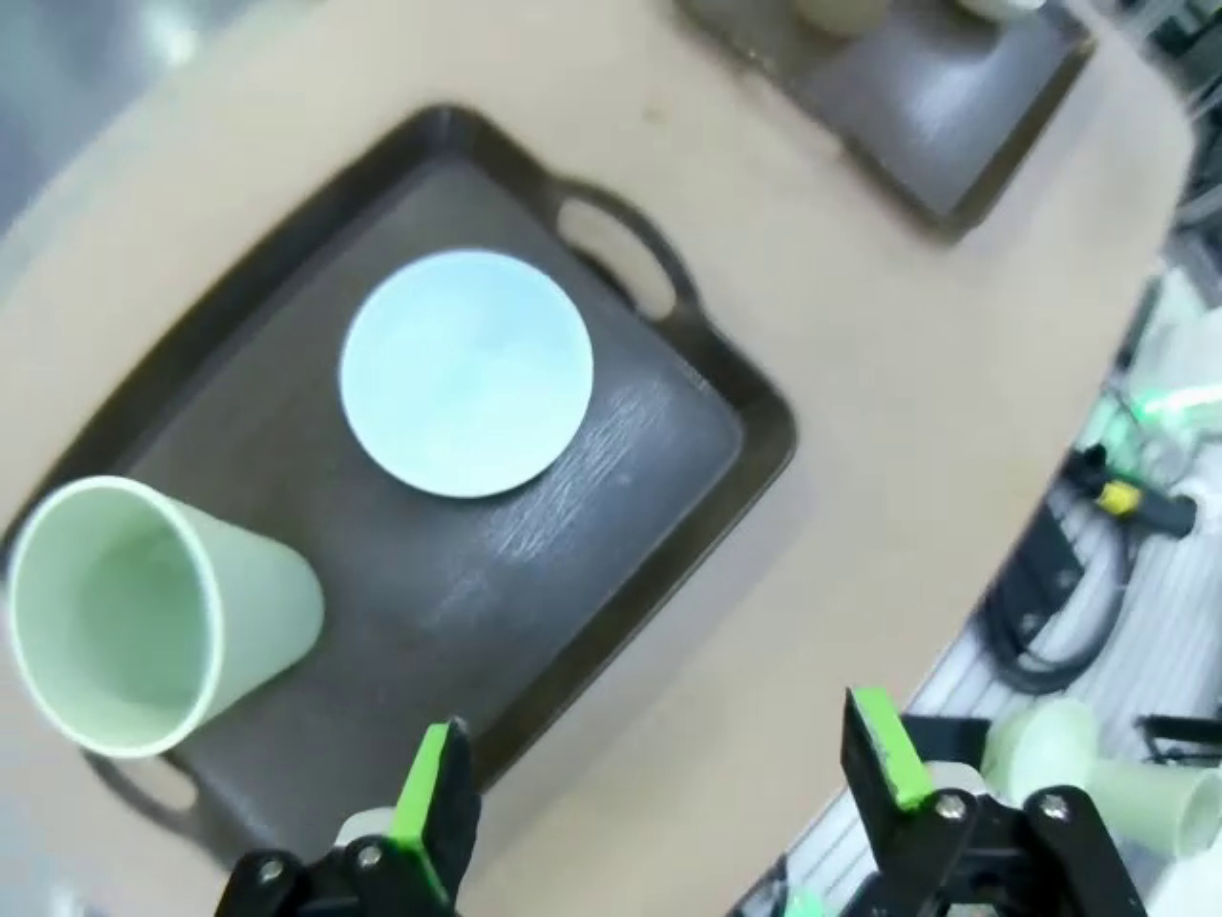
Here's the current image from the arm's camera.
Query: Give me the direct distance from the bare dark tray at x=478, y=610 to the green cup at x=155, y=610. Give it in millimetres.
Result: ~159 mm
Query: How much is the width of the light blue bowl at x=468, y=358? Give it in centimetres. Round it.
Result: ~11 cm
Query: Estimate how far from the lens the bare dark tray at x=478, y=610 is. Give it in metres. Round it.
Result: ~0.34 m
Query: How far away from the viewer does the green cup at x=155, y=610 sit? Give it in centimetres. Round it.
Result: ~26 cm
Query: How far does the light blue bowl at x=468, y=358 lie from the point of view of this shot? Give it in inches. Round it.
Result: ~12 in
